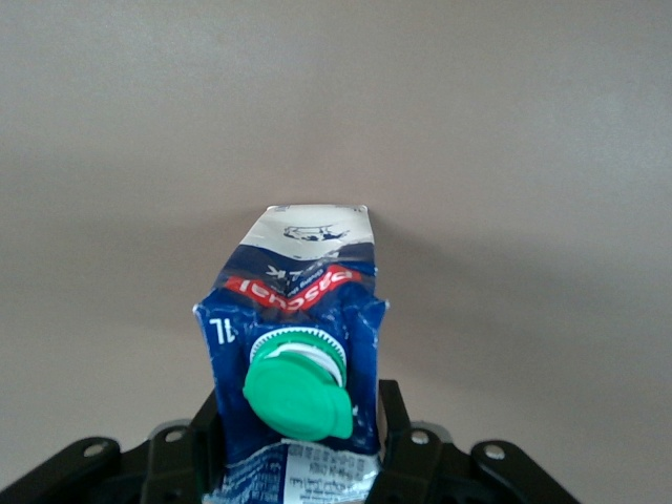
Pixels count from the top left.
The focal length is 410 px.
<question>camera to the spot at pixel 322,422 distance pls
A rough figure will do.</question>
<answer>~118 mm.</answer>
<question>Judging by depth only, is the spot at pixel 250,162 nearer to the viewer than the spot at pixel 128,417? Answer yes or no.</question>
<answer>Yes.</answer>
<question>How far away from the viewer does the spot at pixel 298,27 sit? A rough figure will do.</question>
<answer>~272 mm.</answer>
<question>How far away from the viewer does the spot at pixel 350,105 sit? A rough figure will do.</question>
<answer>~284 mm.</answer>
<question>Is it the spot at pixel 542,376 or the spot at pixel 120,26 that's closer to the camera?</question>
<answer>The spot at pixel 120,26.</answer>
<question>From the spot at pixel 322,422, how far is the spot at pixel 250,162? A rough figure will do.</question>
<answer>~222 mm.</answer>
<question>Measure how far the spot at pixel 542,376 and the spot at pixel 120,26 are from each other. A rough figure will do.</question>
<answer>~415 mm.</answer>
